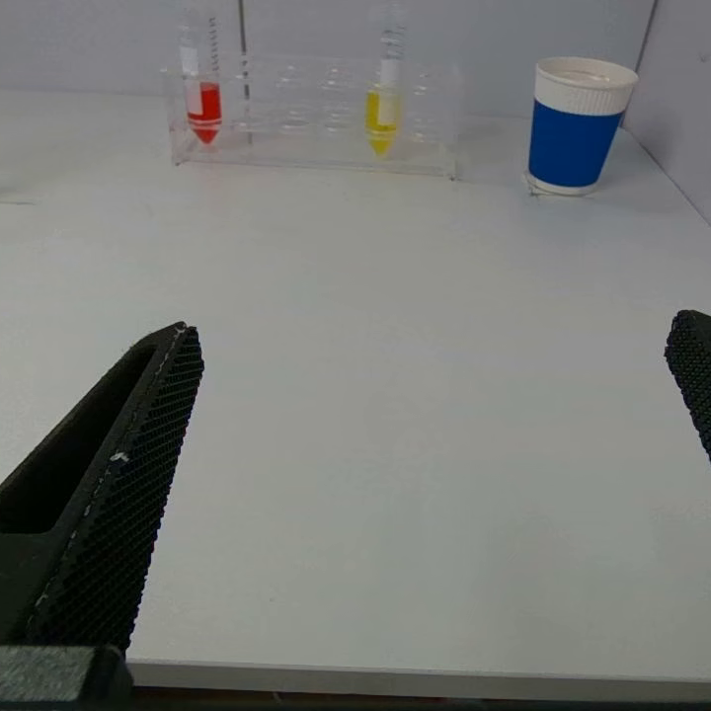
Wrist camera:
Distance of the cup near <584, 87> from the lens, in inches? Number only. 18.1
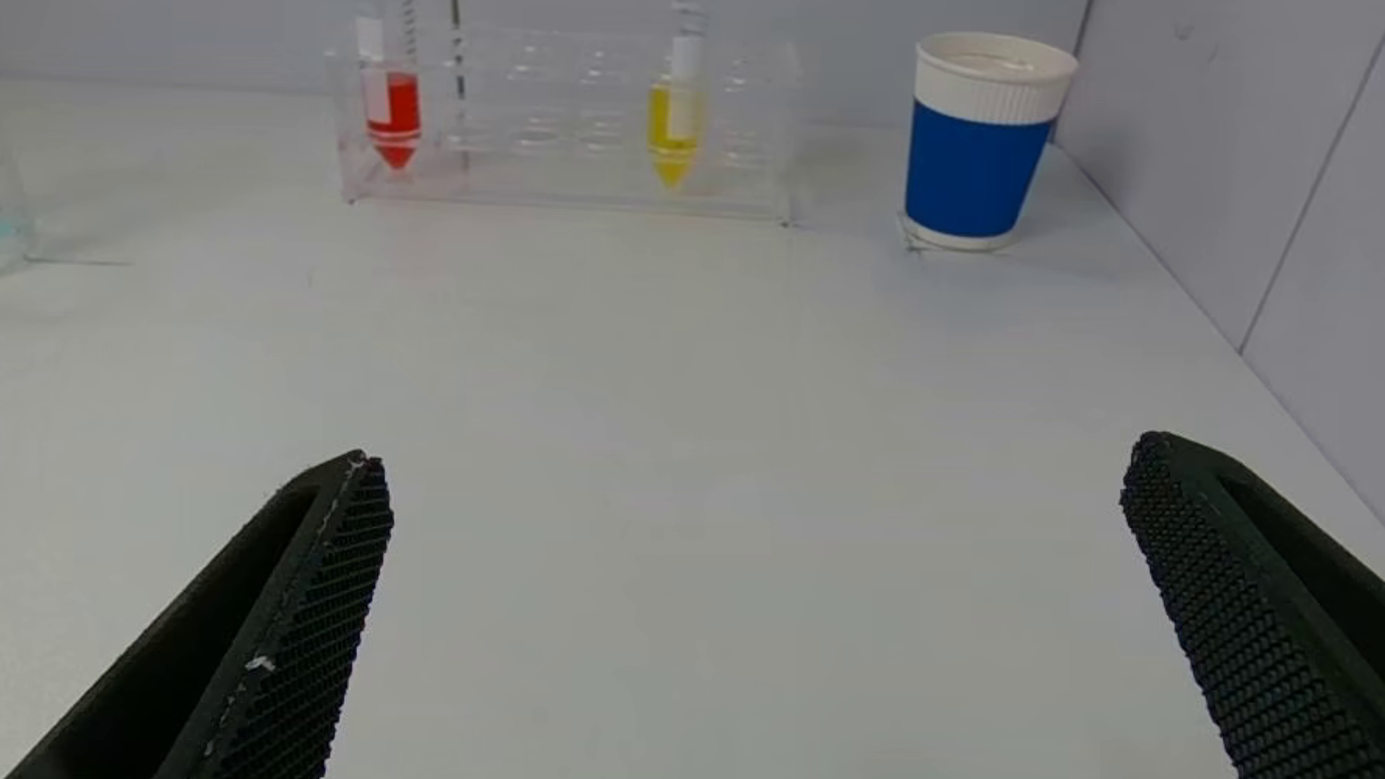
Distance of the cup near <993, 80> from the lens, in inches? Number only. 18.1
